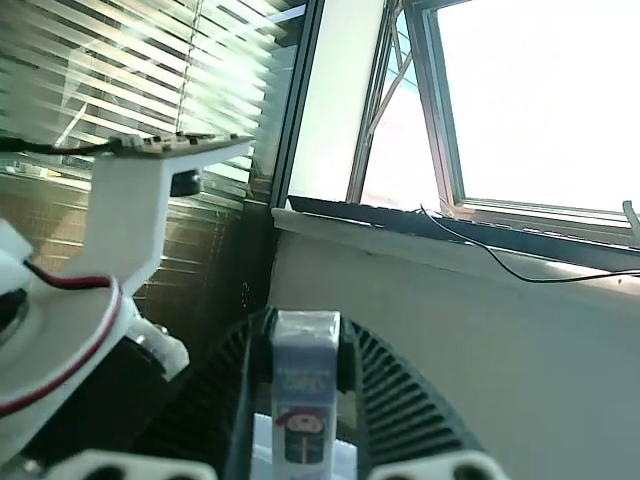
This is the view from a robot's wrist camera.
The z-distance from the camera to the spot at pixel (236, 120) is 636 millimetres.
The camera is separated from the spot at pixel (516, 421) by 421 millimetres.
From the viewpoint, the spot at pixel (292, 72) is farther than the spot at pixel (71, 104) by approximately 129 millimetres.
